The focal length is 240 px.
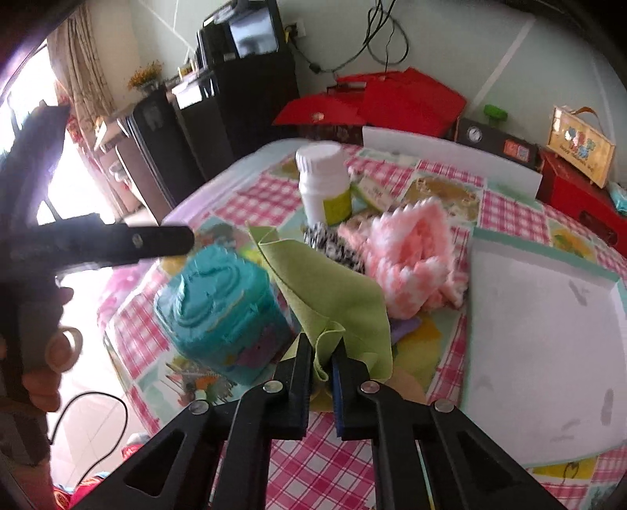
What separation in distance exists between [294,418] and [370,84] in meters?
0.572

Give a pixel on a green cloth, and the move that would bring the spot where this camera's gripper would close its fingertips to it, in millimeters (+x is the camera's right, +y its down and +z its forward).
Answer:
(333,294), offset (7, -28, -14)

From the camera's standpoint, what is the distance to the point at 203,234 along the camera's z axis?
0.327 m

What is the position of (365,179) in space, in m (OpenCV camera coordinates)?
(0.054, -0.108, 0.250)

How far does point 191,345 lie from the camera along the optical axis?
0.126m

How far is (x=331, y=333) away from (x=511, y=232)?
307 millimetres

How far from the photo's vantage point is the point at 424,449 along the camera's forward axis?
59 millimetres

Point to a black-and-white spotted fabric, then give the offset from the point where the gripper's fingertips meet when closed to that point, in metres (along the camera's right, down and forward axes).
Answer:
[333, 243], offset (0.013, -0.066, 0.083)

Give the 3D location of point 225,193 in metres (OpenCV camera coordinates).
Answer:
(-0.168, -0.153, 0.400)

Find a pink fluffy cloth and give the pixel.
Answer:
(412,258)

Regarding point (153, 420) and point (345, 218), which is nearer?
point (153, 420)

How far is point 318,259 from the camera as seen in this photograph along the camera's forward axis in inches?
4.43

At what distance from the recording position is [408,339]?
0.192 metres

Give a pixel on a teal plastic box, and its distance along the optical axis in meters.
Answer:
(223,309), 0.138 meters

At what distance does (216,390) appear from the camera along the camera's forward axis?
18.8 cm

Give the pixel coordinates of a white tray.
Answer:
(540, 353)

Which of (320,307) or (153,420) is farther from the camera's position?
(153,420)

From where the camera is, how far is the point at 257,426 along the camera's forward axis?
0.189ft

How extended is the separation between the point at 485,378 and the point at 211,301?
0.711 feet

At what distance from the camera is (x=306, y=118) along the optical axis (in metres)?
0.564

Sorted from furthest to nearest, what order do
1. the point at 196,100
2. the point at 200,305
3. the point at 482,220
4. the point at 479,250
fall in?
the point at 196,100 → the point at 482,220 → the point at 479,250 → the point at 200,305

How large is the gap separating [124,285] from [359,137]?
676 millimetres
